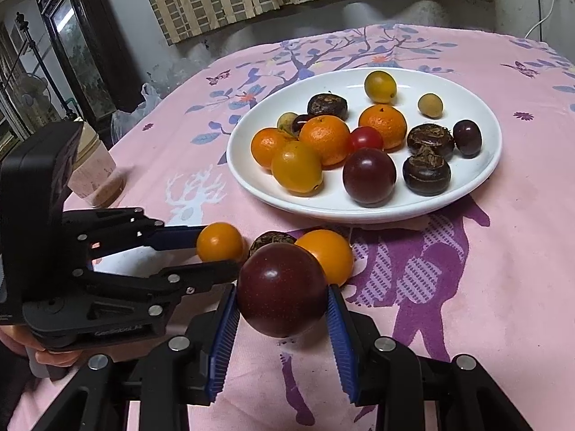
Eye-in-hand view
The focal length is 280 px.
Could a parallel gripper set to 8 cm close around the dark red plum? Yes
Farther one, the lidded jar or the white plate? the lidded jar
Which has the larger distance to the camera, the orange fruit or the dark red plum? Farther: the orange fruit
